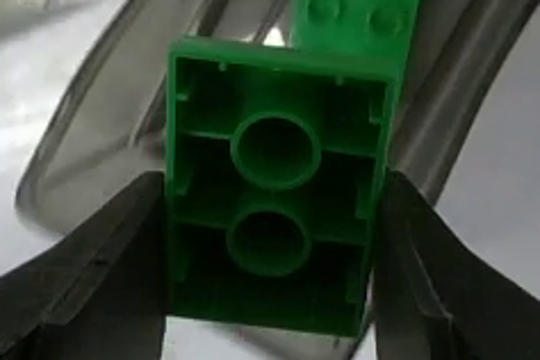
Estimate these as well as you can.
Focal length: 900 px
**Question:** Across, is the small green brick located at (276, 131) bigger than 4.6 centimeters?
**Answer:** Nope.

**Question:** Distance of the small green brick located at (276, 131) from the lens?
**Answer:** 14 centimeters.

